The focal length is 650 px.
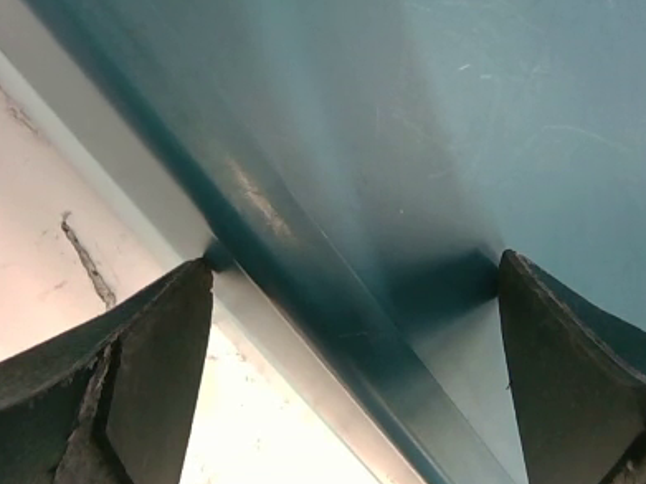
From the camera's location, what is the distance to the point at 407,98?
5.20 inches

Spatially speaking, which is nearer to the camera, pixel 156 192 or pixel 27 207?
pixel 156 192

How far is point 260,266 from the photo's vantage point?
4.72 inches

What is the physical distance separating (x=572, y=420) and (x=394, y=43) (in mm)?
78

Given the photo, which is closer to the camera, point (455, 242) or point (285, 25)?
point (285, 25)

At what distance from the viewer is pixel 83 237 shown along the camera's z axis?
0.258m

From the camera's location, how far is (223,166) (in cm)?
11.3

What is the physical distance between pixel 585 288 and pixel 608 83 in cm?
5.3

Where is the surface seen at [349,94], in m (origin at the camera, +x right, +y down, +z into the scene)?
(0.005, -0.029, 0.126)

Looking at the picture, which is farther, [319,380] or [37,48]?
[319,380]

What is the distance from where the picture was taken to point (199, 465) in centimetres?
29.5

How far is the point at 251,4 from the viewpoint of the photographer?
0.374 ft

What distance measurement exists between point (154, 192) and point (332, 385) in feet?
0.179

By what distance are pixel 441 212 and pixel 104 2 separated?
78 millimetres

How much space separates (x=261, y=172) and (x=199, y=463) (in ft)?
0.699

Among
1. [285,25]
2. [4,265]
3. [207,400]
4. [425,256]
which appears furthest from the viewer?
[207,400]

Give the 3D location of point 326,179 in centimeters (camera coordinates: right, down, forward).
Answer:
(0.1, -1.2, 12.5)

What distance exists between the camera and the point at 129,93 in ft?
0.345

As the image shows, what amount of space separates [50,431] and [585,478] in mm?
71

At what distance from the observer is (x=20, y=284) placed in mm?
251

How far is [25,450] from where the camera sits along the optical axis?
7.1 cm

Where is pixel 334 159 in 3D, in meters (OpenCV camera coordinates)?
(0.002, -0.016, 0.126)

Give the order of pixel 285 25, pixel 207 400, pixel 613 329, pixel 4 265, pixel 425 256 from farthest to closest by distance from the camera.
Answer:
pixel 207 400
pixel 4 265
pixel 425 256
pixel 285 25
pixel 613 329
